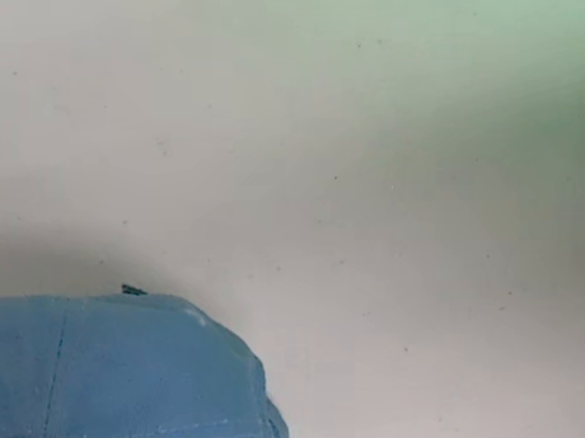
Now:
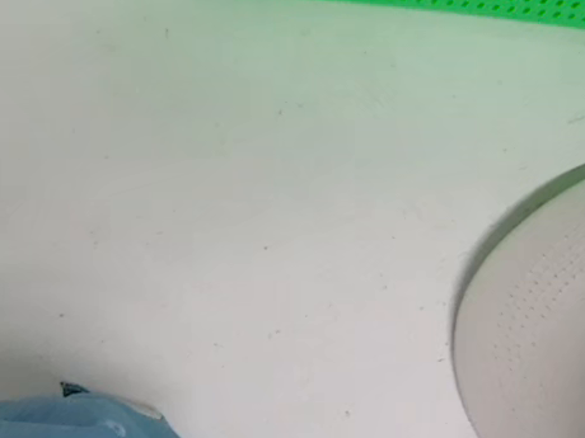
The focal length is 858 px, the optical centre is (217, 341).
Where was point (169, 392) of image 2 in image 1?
[229, 310]
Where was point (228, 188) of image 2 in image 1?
[302, 115]
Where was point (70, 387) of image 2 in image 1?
[132, 290]
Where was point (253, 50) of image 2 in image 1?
out of view
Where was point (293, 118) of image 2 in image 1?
[371, 53]
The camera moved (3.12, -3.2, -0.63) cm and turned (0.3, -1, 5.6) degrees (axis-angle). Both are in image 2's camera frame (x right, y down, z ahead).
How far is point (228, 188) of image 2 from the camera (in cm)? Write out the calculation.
In image 1: (302, 115)
Lens distortion: small, but non-square pixels can throw off triangulation
Depth by eye ~ 39.9 cm
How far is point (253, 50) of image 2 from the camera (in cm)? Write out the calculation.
In image 1: out of view, so can't triangulate
Depth by eye ~ 41.8 cm
